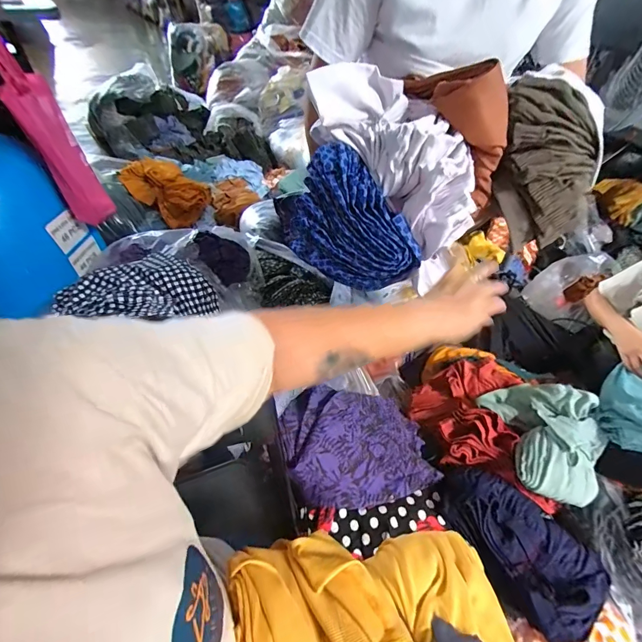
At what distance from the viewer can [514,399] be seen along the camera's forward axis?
0.946m

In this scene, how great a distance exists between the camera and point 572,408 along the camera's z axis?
2.817 feet

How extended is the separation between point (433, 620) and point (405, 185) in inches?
20.48

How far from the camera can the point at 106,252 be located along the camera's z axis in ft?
3.897

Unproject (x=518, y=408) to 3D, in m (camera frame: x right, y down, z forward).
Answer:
(0.511, 0.226, 0.924)

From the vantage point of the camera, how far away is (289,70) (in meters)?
2.315

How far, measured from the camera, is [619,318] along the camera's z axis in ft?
3.595

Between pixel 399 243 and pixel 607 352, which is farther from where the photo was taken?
pixel 607 352

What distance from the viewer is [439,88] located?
0.508m

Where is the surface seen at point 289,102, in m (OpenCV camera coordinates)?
(-0.212, -1.461, 2.396)

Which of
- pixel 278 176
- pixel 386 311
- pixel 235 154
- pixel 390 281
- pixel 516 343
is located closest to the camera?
pixel 386 311

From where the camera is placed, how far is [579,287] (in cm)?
150.7

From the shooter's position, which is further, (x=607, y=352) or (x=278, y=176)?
(x=278, y=176)

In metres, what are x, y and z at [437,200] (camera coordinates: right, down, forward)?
(0.164, -0.171, 0.505)

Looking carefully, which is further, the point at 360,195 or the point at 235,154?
the point at 235,154

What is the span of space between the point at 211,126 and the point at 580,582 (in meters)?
2.933

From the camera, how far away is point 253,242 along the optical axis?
1.244 metres

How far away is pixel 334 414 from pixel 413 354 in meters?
0.490

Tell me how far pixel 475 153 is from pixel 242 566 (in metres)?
0.614

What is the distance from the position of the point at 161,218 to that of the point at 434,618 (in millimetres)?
1602

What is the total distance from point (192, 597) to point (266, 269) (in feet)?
3.493

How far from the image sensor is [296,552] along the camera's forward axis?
1.222ft

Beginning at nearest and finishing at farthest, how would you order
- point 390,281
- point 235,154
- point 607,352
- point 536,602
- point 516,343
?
point 390,281, point 536,602, point 607,352, point 516,343, point 235,154
